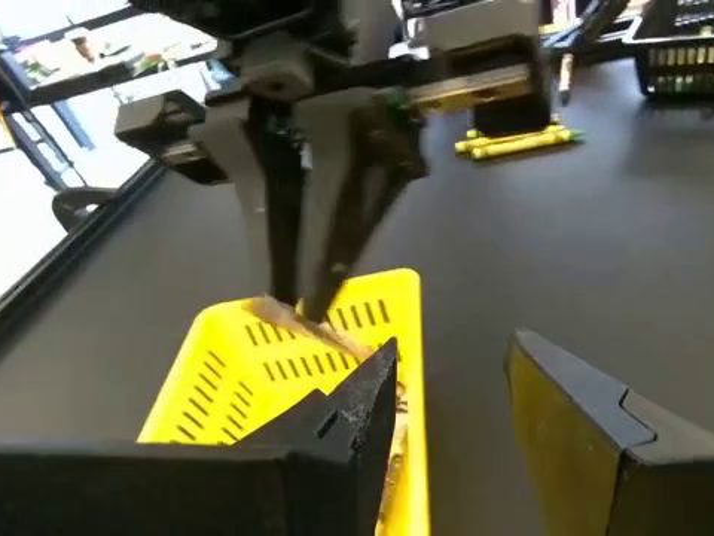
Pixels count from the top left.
> Describe the move, relative to the hand, that would put the fingertips at the yellow basket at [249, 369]. I need it in cm.
Move the gripper 9 cm left, 8 cm down and 12 cm forward.
